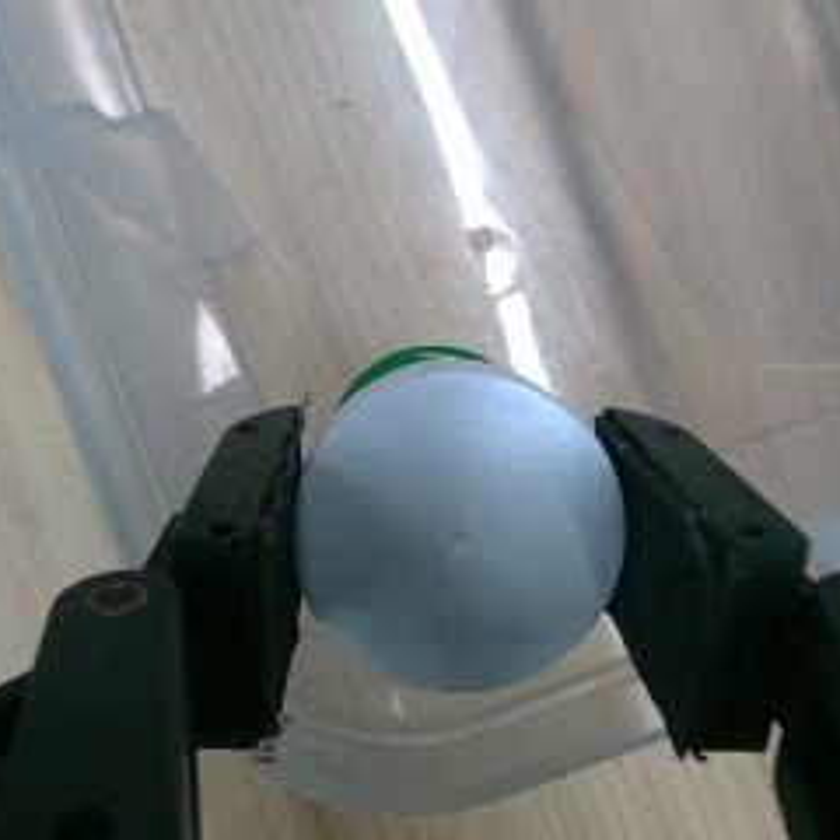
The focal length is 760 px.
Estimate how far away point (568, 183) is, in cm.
19.4
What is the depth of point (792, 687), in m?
0.070
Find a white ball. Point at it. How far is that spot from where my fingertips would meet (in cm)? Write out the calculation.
Where the fingertips would meet: pixel (443, 463), depth ≈ 11.2 cm
White ball: pixel (460, 498), depth ≈ 8.6 cm
Ahead = object depth - fingertip depth = 8.6 - 11.2 = -2.6 cm
Right of the fingertips ≈ 0.0 cm
Down from the fingertips ≈ 0.2 cm
Total distance = sqrt(ahead^2 + right^2 + down^2) = sqrt((-2.6)^2 + 0.0^2 + 0.2^2) = 2.6 cm
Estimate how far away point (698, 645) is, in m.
0.073
